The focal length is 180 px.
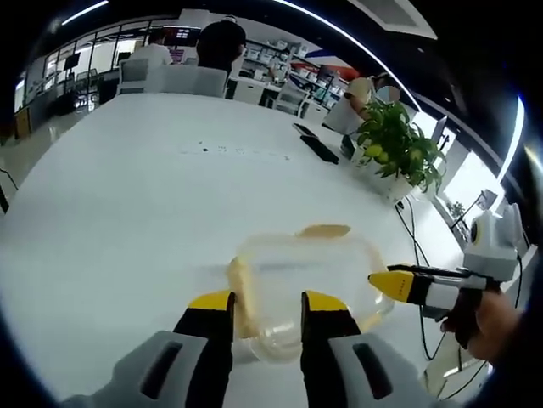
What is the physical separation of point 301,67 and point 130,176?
5649 mm

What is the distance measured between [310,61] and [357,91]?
4.553m

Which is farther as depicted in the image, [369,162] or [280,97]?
[280,97]

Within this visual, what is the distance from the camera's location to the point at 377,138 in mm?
470

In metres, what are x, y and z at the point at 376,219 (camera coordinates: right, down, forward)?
(0.283, 0.023, 0.411)

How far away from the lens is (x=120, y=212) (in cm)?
18.3

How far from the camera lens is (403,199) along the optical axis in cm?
66.5

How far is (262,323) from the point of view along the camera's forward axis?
16.1 cm

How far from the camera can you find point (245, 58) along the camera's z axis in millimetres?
3465

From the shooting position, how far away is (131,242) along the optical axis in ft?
0.546

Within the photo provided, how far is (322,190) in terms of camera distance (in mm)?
403

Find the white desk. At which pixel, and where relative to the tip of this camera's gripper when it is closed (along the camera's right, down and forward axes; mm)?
(153, 204), offset (-160, -59, 91)

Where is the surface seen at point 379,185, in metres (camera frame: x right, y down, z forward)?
(0.384, -0.087, 0.532)

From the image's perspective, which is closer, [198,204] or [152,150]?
[198,204]

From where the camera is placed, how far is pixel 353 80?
40.87 inches

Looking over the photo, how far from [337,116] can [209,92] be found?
985 mm

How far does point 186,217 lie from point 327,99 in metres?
4.745

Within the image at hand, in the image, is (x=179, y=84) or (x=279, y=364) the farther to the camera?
(x=179, y=84)
